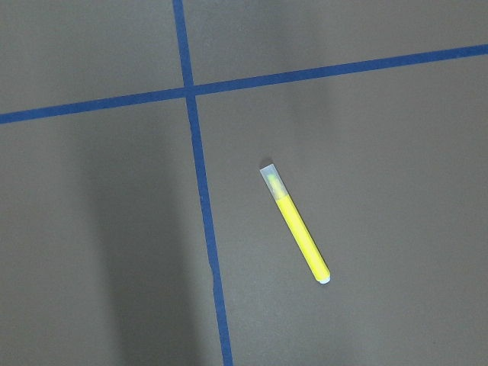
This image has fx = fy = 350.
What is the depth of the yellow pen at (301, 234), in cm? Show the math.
True size ≈ 13.4 cm
Opposite edges: (266, 167), (326, 282)
Apparent size = √((326 - 266)² + (282 - 167)²) = 130 px
Depth = focal length · true size / apparent size = 350 · 13.4 / 130 = 36.1 cm
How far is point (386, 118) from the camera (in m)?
0.363
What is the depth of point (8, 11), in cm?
35.8
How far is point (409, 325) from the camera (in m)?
0.374
